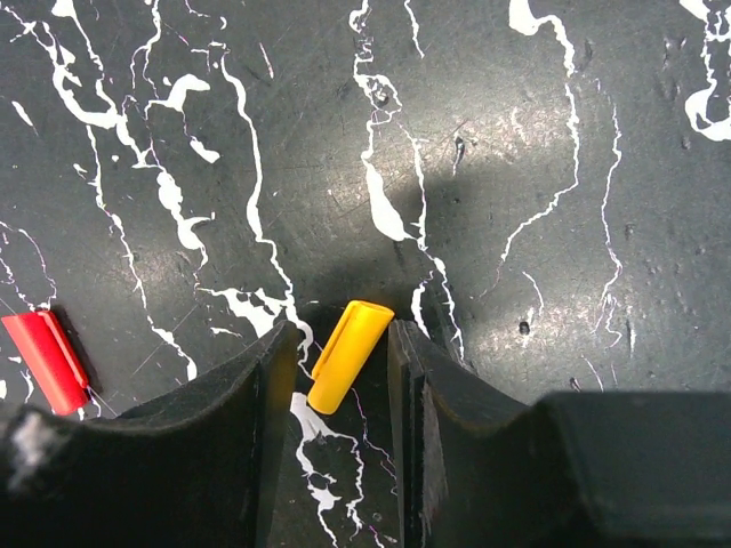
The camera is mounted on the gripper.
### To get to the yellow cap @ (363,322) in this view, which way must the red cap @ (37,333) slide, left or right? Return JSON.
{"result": "right"}

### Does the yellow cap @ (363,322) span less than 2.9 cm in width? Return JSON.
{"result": true}

